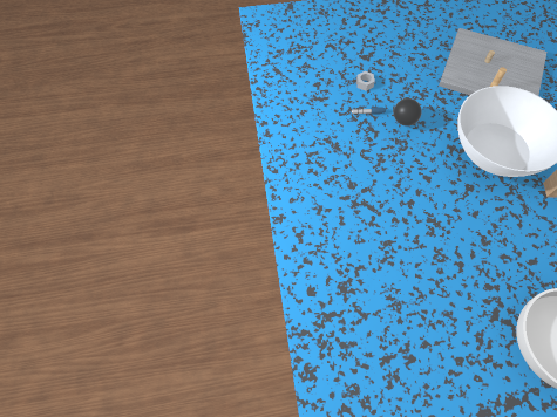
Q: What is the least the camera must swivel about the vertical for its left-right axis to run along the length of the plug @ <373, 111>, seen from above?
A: Roughly 3°
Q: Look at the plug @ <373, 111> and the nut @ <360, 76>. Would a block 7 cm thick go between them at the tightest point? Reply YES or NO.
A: NO
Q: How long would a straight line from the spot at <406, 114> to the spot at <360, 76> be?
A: Roughly 11 cm
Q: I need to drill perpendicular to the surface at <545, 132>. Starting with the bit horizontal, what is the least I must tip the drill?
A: Roughly 28°
